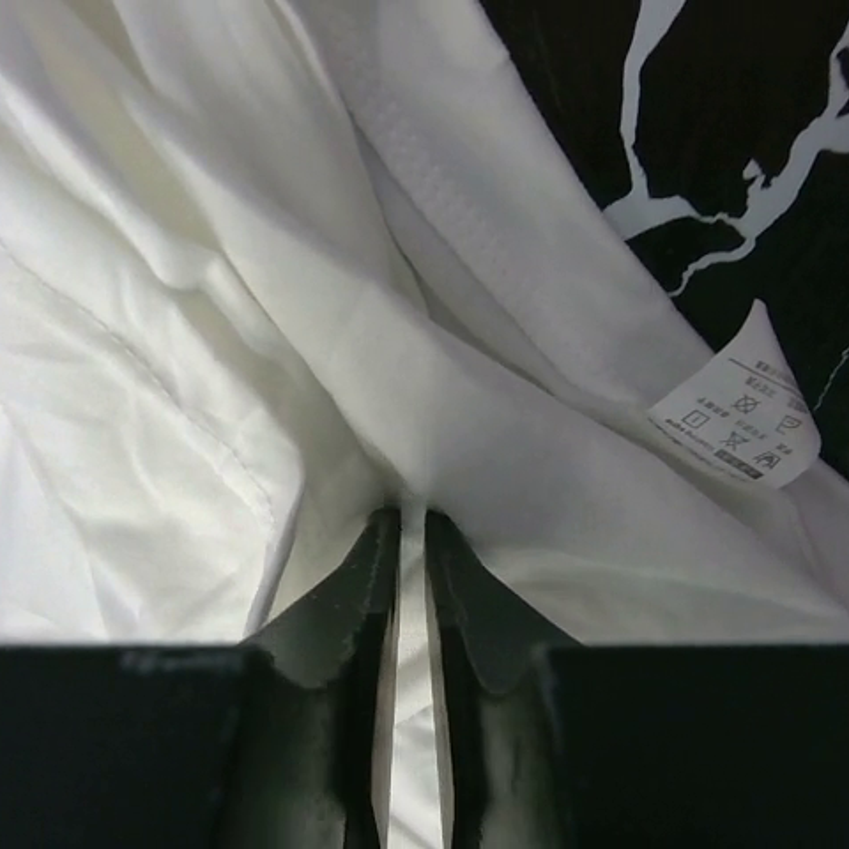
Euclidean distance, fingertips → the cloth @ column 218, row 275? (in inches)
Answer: 2.5 inches.
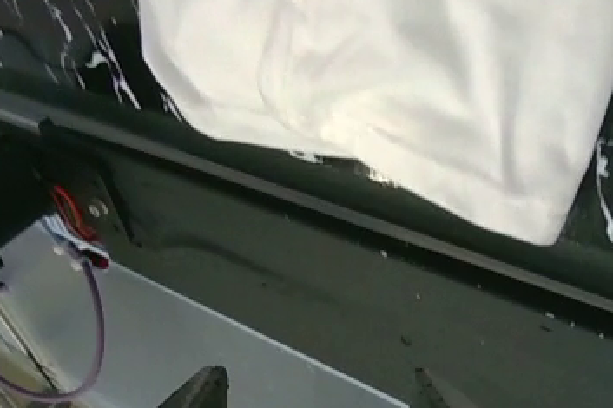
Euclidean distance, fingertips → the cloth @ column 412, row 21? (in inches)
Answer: 5.3 inches.
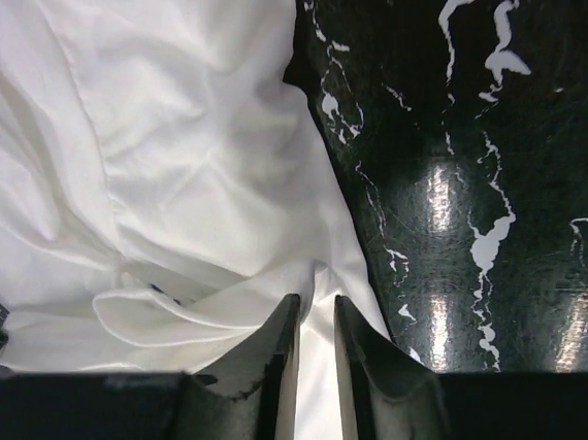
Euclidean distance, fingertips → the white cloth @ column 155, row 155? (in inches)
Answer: 3.2 inches.
